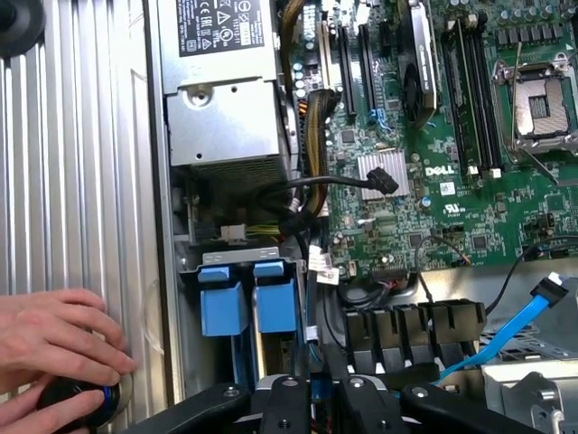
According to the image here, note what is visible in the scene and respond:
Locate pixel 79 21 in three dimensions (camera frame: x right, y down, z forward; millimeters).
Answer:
(-241, -231, 406)

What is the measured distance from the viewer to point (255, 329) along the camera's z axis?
0.21 metres

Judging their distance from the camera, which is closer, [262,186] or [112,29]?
[262,186]

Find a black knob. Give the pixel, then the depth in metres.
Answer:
(97,415), 0.326 metres

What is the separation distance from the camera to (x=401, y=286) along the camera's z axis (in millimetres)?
350

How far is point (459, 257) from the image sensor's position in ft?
1.10

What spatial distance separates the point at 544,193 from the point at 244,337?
0.31m

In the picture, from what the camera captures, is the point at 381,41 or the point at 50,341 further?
the point at 381,41

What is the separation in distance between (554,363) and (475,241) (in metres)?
0.12

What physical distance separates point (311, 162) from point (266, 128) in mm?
74

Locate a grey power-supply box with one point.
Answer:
(225, 81)

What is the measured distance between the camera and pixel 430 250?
337 mm

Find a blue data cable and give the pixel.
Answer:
[541,303]

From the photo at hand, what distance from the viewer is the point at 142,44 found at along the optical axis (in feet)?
1.30

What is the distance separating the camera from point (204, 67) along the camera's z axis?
0.21 metres

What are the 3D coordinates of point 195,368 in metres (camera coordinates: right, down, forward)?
(-0.057, 0.091, 0.219)

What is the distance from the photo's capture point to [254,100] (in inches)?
8.08

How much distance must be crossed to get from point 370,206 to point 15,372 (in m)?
0.35

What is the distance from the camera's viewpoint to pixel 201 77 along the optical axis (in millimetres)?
207

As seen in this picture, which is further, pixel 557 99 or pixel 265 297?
pixel 557 99
